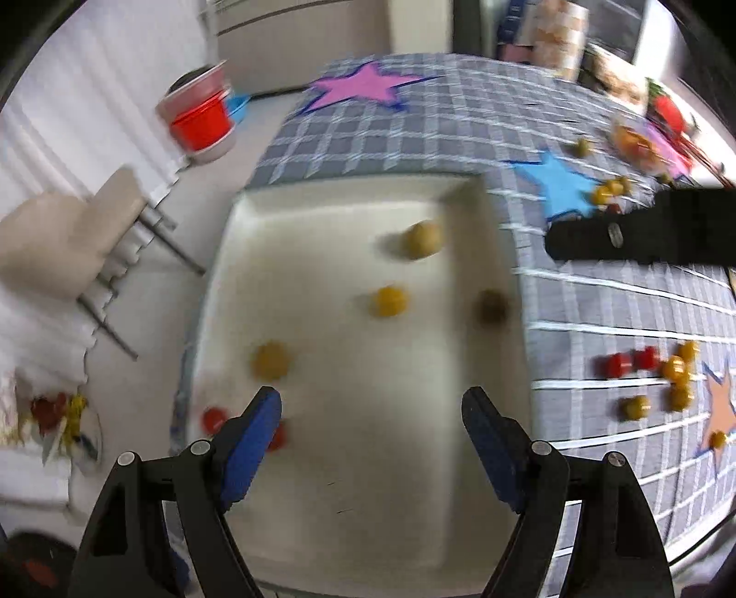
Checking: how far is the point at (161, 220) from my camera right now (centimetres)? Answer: 101.9 cm
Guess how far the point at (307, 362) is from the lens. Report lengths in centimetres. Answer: 18.3 cm
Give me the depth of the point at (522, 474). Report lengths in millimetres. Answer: 60 mm
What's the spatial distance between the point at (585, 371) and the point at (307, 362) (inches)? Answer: 7.9 in
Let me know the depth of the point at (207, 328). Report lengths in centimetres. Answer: 17.8 cm
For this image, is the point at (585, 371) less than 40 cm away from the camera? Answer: Yes
